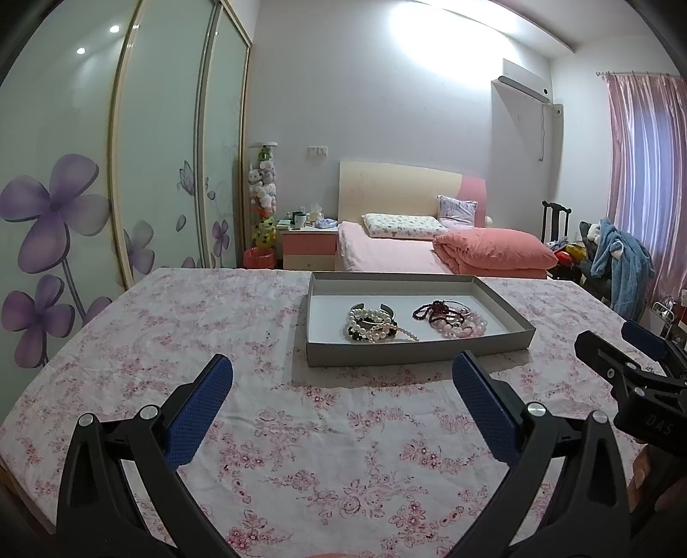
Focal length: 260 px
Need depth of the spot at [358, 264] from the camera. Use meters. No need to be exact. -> 1.46 m, roughly.
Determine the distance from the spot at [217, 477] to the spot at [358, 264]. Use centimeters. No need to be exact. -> Close to 134 cm.
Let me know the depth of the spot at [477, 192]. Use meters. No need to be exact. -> The spot at [477, 192] sits about 2.27 m away.
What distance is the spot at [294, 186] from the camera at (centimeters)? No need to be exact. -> Around 223 cm.
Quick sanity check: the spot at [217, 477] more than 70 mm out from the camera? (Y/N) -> Y
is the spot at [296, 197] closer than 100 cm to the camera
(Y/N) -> N
